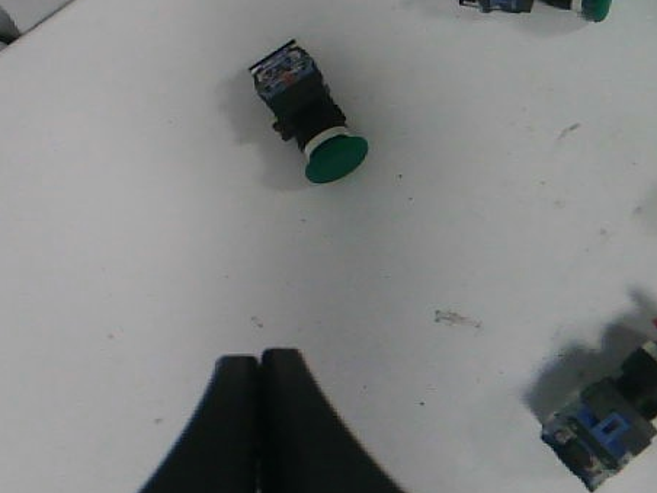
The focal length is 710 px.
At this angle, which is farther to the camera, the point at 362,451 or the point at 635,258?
the point at 635,258

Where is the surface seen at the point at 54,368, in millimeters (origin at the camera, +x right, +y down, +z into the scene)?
(-170, 76, 442)

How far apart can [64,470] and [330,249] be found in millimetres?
207

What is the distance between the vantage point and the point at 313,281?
1.345 feet

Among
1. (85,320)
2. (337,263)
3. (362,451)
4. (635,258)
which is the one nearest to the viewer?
(362,451)

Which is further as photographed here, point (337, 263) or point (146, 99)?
point (146, 99)

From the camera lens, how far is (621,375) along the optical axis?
33.9 centimetres

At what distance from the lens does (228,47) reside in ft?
1.435

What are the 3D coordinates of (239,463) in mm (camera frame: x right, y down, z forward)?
(-9, 22, 75)

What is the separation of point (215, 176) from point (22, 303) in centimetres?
15.1

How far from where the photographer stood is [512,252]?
386 mm

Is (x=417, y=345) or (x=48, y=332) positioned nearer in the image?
(x=417, y=345)

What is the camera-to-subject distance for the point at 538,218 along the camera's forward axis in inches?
15.17

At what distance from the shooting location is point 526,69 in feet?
1.298

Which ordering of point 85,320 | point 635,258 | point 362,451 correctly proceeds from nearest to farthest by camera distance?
point 362,451 < point 635,258 < point 85,320

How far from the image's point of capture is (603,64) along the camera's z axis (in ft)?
1.269

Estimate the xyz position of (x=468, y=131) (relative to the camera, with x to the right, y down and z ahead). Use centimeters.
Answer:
(7.8, -6.4, 39.9)

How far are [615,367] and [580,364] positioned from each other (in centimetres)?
1.6

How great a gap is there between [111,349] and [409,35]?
0.260 metres

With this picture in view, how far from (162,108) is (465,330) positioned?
228 millimetres

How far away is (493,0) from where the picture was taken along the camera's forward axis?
38.7 cm

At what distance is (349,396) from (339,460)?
0.328 meters

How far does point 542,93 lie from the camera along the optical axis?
0.392 m
